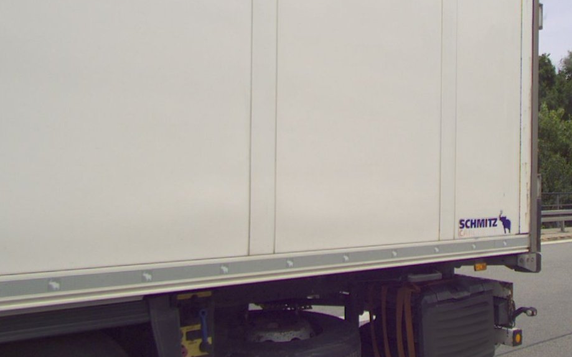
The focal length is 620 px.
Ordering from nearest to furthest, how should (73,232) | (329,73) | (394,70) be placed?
(73,232) → (329,73) → (394,70)

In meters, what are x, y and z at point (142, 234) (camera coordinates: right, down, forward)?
(-0.53, 0.20, 2.38)

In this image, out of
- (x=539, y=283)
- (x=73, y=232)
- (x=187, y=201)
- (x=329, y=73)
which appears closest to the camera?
(x=73, y=232)

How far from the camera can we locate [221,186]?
2.55 m

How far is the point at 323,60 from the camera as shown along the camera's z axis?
2.87 meters

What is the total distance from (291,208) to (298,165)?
0.62 feet

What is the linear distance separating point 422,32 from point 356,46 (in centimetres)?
46

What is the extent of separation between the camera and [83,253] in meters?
2.23

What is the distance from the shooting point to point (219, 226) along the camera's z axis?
2.53 m

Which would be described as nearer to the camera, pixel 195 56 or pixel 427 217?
pixel 195 56

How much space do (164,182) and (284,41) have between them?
2.72 feet

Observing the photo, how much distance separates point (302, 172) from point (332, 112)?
31cm

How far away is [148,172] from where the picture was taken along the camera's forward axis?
238 cm

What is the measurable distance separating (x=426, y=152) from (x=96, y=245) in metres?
1.74

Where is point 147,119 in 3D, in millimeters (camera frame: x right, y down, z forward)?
(-511, -213, 2368)

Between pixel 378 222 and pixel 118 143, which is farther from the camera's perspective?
pixel 378 222

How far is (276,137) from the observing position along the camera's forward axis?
316 cm

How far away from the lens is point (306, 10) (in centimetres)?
279

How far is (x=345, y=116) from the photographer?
295cm

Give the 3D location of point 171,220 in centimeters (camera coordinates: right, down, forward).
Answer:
(-44, 16, 244)

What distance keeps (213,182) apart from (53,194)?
61cm

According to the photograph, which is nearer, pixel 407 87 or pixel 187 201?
pixel 187 201

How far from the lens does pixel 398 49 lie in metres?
3.15
